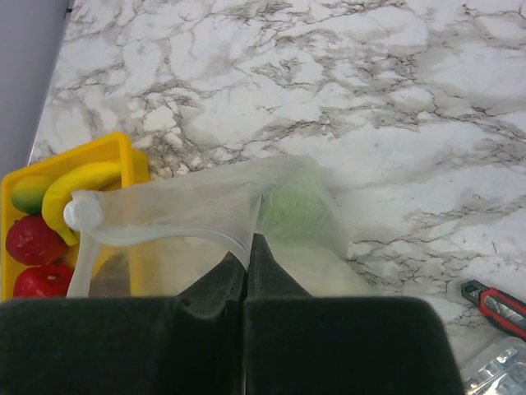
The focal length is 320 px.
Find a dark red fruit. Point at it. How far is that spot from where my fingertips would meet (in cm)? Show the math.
Where the fingertips would meet: at (251, 242), depth ~ 14.9 cm
Dark red fruit: at (34, 243), depth ~ 45.6 cm
Ahead = object depth - fingertip depth = 45.6 - 14.9 = 30.7 cm
Right of the fingertips ~ -32.5 cm
Down from the fingertips ~ 4.3 cm
Straight-line distance = sqrt(ahead**2 + right**2 + down**2) = sqrt(30.7**2 + (-32.5)**2 + 4.3**2) = 44.9 cm
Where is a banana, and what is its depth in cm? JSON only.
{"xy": [92, 176], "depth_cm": 42.9}
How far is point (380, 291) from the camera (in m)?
0.34
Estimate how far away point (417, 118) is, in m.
0.36
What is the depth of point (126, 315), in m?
0.03
